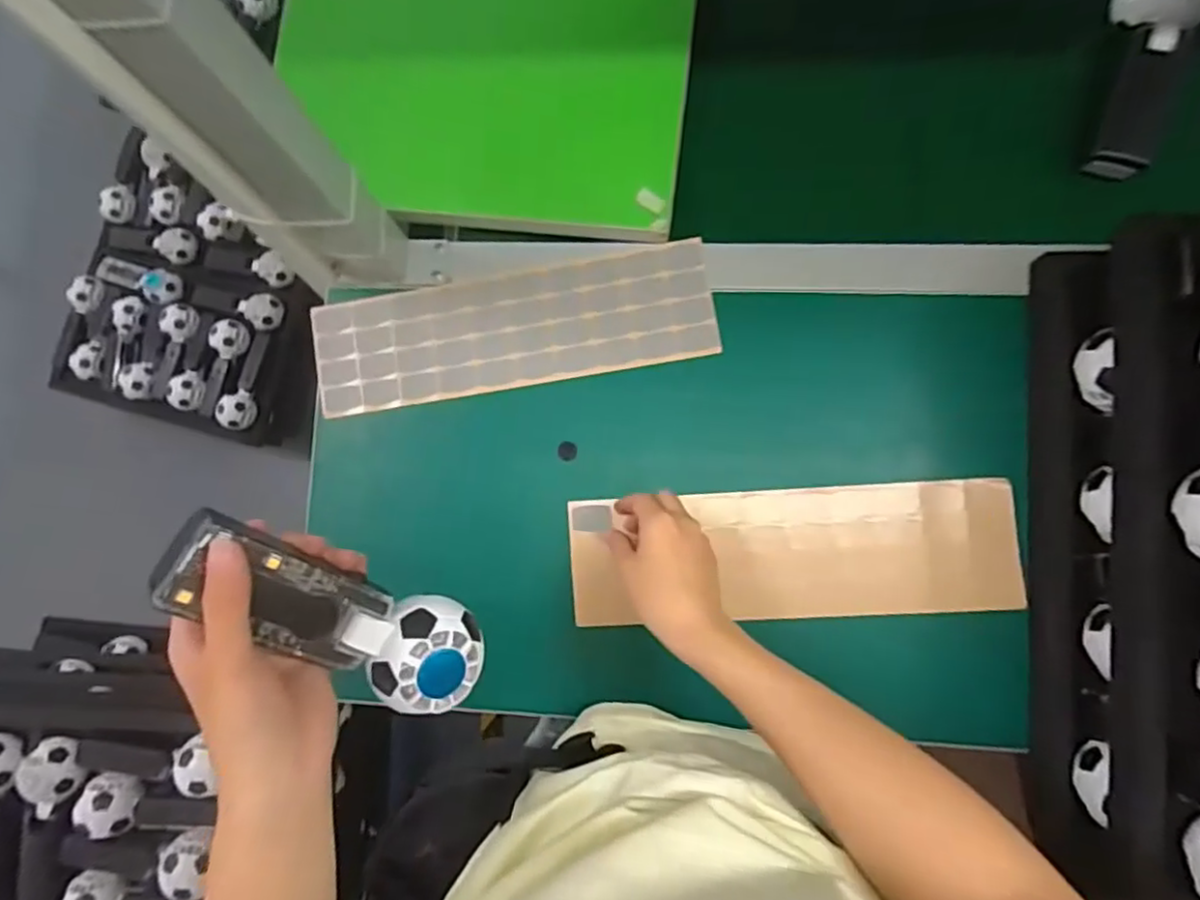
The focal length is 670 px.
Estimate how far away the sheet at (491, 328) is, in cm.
56.8
